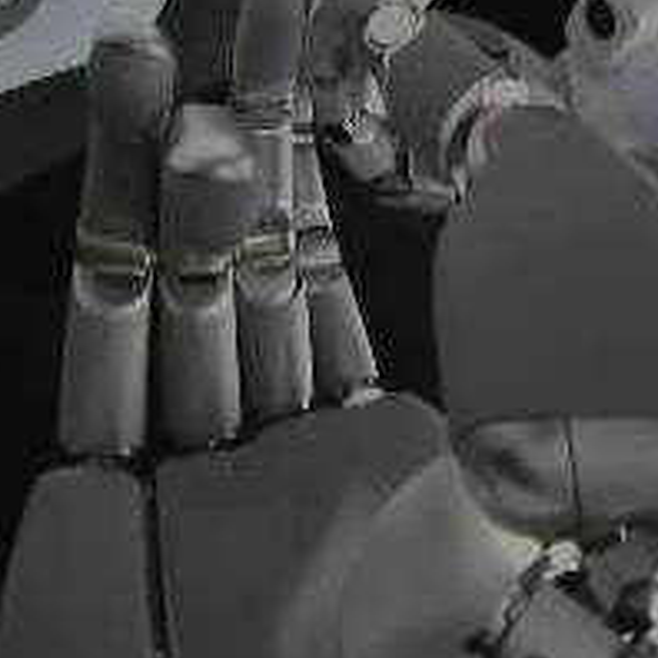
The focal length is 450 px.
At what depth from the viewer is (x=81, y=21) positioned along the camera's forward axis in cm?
20.9

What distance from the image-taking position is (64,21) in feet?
0.644

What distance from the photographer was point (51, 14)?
7.20 inches

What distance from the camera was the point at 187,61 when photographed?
1.302 feet

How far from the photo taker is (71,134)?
311 millimetres
